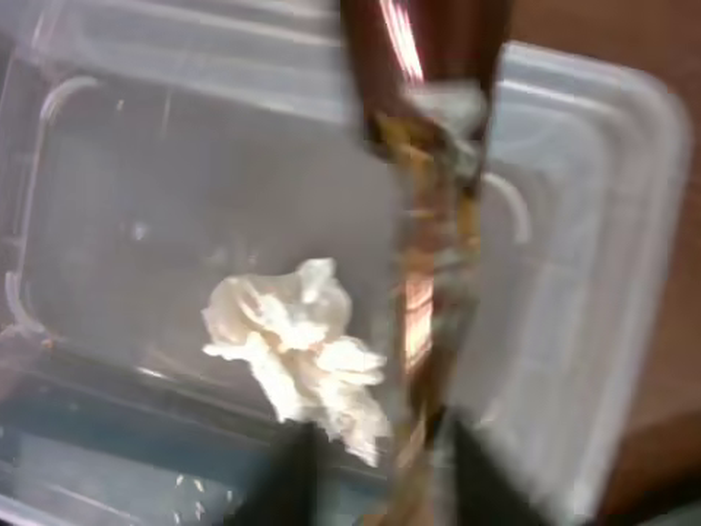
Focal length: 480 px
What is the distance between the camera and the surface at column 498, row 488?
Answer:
~0.063 m
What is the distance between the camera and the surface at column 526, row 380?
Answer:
~0.225 m
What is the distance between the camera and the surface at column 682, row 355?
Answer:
~0.213 m
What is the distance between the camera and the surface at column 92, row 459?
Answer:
~0.286 m
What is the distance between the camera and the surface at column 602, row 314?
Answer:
~0.222 m
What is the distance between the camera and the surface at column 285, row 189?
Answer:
~0.254 m
